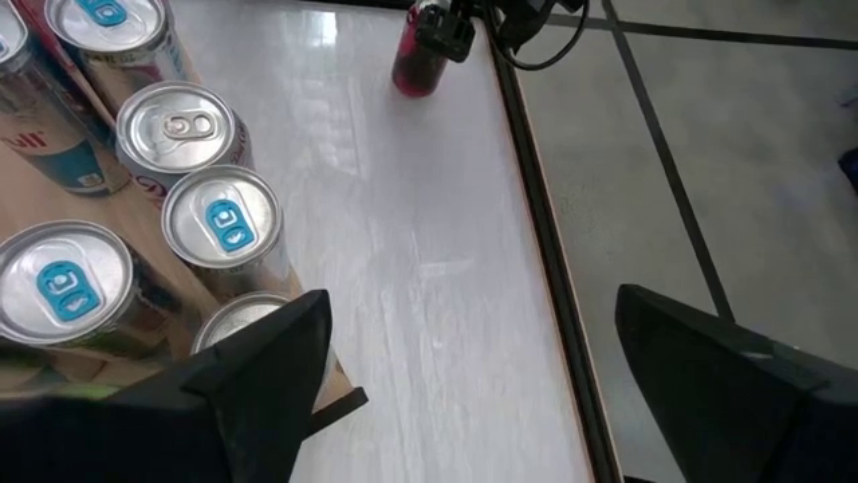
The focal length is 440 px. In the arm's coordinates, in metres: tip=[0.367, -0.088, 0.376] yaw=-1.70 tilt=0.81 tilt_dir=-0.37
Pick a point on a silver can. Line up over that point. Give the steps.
Silver can: pixel (182, 133)
Where the gripper would land: (350, 401)
Error right in the picture ≈ -0.113 m
Error up in the picture ≈ 0.111 m
Picture right, in the arm's axes = (cos(yaw), sin(yaw)) = (cos(-1.70), sin(-1.70)) = (-0.129, -0.992)
Picture up, in the arm's axes = (-sin(yaw), cos(yaw)) = (0.992, -0.129)
Move = error right · picture right + error up · picture up = -0.113 · (-0.129, -0.992) + 0.111 · (0.992, -0.129) = (0.125, 0.098) m
Goal = tip + move = (0.367, -0.088) + (0.125, 0.098) = (0.492, 0.010) m
Distance to move = √(0.125² + 0.098²) = 0.159 m
Already lined up (within 0.02 m)? 0.159 ≥ 0.02, so no
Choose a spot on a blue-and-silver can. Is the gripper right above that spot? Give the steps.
Blue-and-silver can: pixel (117, 35)
Where the gripper would land: (350, 401)
Error right in the picture ≈ -0.151 m
Error up in the picture ≈ 0.156 m
Picture right, in the arm's axes = (cos(yaw), sin(yaw)) = (cos(-1.70), sin(-1.70)) = (-0.129, -0.992)
Picture up, in the arm's axes = (-sin(yaw), cos(yaw)) = (0.992, -0.129)
Move = error right · picture right + error up · picture up = -0.151 · (-0.129, -0.992) + 0.156 · (0.992, -0.129) = (0.174, 0.130) m
Goal = tip + move = (0.367, -0.088) + (0.174, 0.130) = (0.541, 0.042) m
Distance to move = √(0.174² + 0.130²) = 0.217 m
Lined up (within 0.02 m)? 0.217 ≥ 0.02, so no
